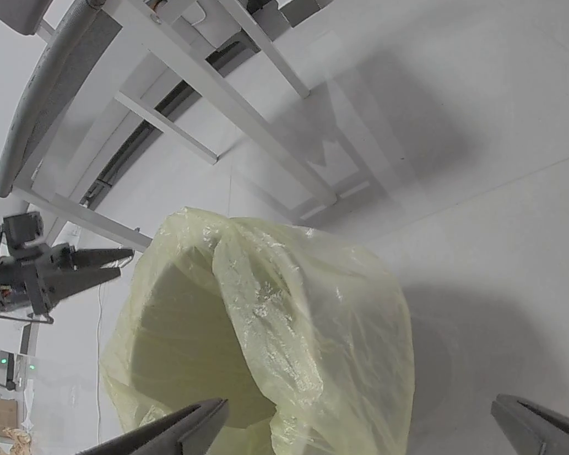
[request] what depth is the spot at pixel <304, 134> at
[reply] 644 mm
[request] Of the spot at pixel <536, 256> and the spot at pixel <126, 109>, is the latter farther from the camera?
[reply] yes
[request] whats closer to the camera the spot at pixel <428, 98> or the spot at pixel <285, 202>
[reply] the spot at pixel <428, 98>
